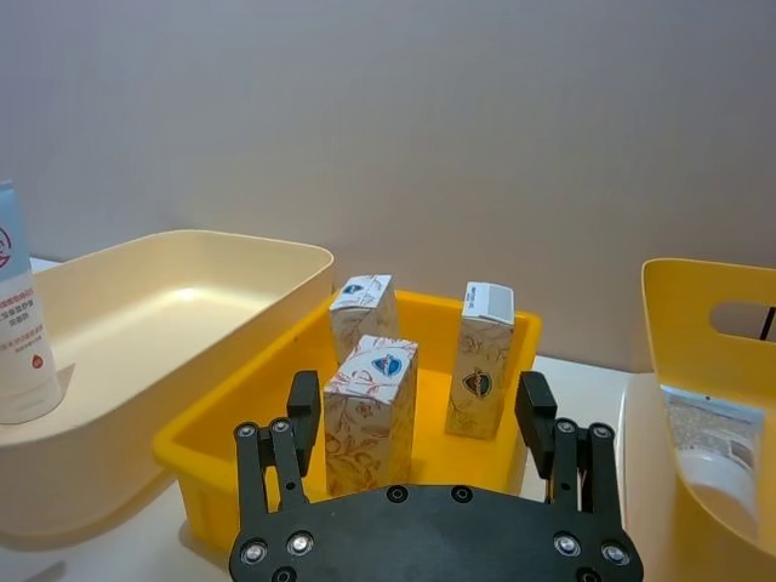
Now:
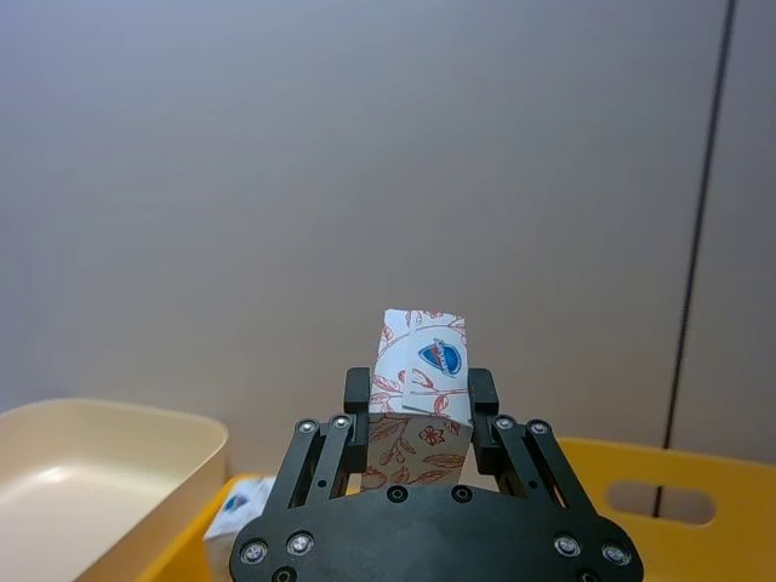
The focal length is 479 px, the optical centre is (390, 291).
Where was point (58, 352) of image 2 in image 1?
[177, 186]
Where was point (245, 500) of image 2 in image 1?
[359, 287]
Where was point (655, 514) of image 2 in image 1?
[762, 337]
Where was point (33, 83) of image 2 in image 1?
out of view
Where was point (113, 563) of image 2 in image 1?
[249, 335]
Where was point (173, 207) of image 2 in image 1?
[275, 28]
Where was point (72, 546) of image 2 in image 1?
[207, 342]
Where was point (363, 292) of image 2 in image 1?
[467, 108]
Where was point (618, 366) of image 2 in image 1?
[746, 179]
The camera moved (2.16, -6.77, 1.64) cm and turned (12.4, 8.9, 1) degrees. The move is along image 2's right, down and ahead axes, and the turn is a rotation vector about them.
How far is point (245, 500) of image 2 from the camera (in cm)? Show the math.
Same point in image 1: (359, 287)
Lens distortion: small
With the camera's turn undone = (359, 287) rotated by (-12.4, -8.9, -1) degrees = (282, 395)
Disparity in y = 395 - 500 = -105 px
Pixels from centre = 395 - 291 = 104 px
Depth = (focal length · move down - pixels from centre · move ahead) / disparity = (479 · (-6.77) - 104 · 1.64) / (-105) = (-3242.83 - 170.56) / (-105) = -3413.39 / (-105) = 32.5 cm
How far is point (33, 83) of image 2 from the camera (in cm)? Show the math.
Same point in image 1: out of view, so can't triangulate
Depth ≈ 46.2 cm
